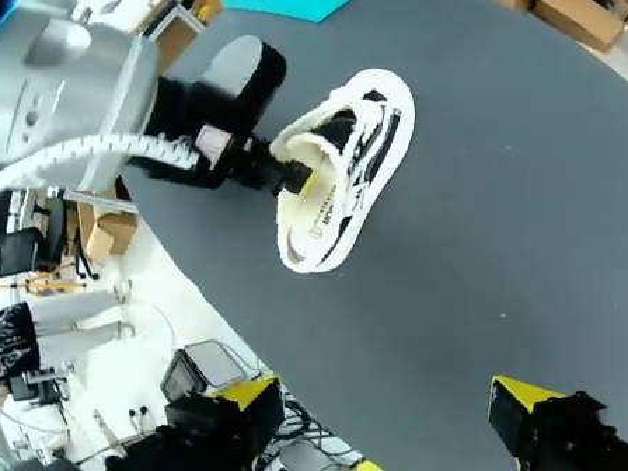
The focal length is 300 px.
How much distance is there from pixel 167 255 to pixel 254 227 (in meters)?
1.37

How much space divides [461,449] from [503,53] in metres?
0.55

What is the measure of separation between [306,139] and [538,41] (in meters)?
0.40

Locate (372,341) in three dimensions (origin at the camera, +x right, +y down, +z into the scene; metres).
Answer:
(0.065, 0.122, 0.321)

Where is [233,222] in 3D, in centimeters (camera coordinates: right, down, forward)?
(-11.9, -2.1, 42.3)

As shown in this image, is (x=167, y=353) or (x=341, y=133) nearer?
(x=341, y=133)

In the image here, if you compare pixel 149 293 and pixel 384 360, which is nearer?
pixel 384 360

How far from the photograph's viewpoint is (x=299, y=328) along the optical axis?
35.9 centimetres

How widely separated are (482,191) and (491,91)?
14.7 centimetres

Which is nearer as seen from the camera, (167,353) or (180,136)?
(180,136)

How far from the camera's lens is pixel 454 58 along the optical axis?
1.081 ft

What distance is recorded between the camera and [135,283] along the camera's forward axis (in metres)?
1.70

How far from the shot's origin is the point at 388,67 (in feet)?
1.20

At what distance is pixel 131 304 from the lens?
5.591 ft

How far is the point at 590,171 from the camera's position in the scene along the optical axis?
23.8 cm

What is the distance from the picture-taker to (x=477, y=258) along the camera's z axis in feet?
0.94

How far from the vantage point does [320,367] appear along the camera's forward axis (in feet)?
1.12
